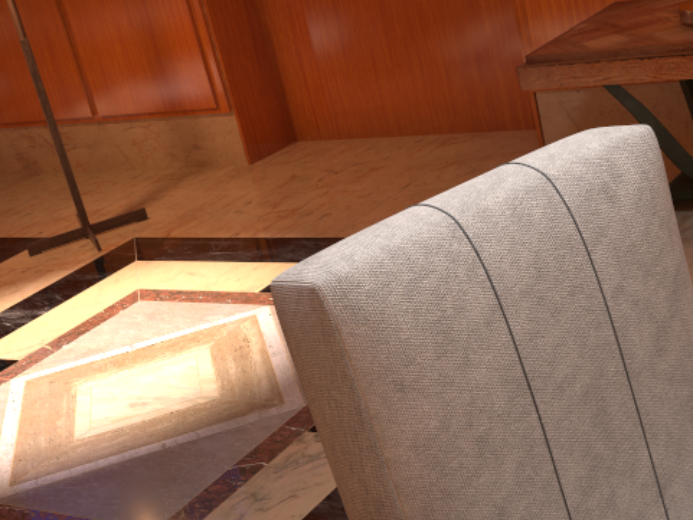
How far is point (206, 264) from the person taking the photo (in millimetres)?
4676

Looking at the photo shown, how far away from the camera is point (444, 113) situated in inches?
220

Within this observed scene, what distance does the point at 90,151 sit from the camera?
6.50 metres

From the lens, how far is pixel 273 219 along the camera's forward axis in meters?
5.01

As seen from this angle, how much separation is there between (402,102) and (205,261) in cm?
143

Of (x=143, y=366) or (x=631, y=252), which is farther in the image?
(x=143, y=366)

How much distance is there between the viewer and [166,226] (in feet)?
17.3

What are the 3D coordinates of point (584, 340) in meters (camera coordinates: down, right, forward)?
(0.09, 0.28, 1.48)

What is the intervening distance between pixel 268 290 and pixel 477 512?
9.47 ft

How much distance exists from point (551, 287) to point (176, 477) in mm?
1875

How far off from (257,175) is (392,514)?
440 centimetres

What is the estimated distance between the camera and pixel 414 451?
4.51 feet

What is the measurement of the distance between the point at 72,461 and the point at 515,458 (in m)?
2.17

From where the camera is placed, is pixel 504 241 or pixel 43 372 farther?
pixel 43 372

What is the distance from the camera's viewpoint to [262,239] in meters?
4.79

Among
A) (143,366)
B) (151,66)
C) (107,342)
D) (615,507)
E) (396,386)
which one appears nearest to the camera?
(396,386)

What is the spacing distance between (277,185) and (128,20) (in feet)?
3.66

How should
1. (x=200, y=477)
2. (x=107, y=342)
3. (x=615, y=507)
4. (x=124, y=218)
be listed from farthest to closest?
(x=124, y=218) > (x=107, y=342) > (x=200, y=477) > (x=615, y=507)

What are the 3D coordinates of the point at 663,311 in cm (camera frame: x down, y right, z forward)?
(6, 39, 155)

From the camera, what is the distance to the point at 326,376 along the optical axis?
1368mm

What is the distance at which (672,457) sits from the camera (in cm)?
156

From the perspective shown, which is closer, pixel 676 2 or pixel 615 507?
pixel 615 507

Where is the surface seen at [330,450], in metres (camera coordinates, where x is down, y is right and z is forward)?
(0.21, -0.02, 1.42)
